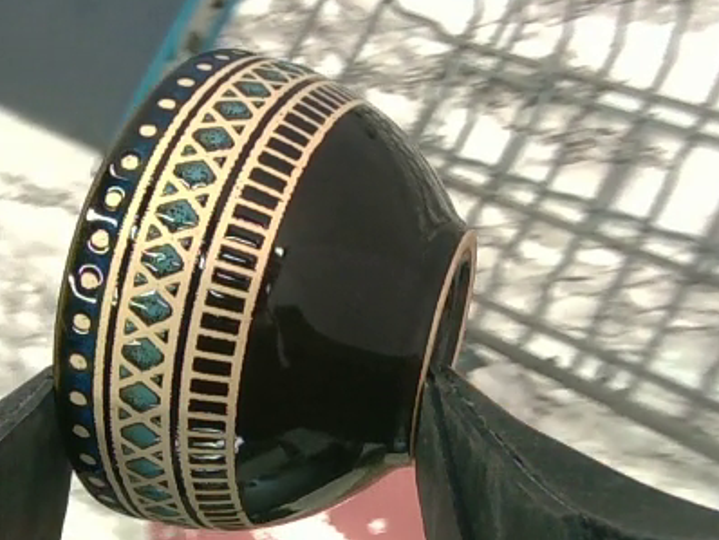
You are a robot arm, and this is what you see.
In camera coordinates, the spot at pixel 199,425 has a depth of 11.8 centimeters.
The straight-line distance between the spot at pixel 199,425 and the spot at pixel 185,214 is 3.6 centimeters.
The distance of the spot at pixel 239,367 from the spot at pixel 459,441 is about 3.9 centimeters.
Judging by eye, the spot at pixel 170,506 is 12.9 centimeters from the camera.
The spot at pixel 459,441 has a depth from the camera of 11.9 centimeters.
